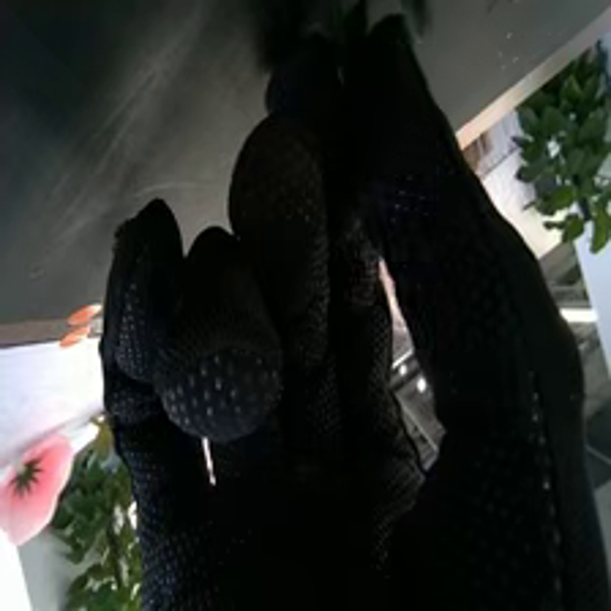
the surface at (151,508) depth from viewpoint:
0.091m
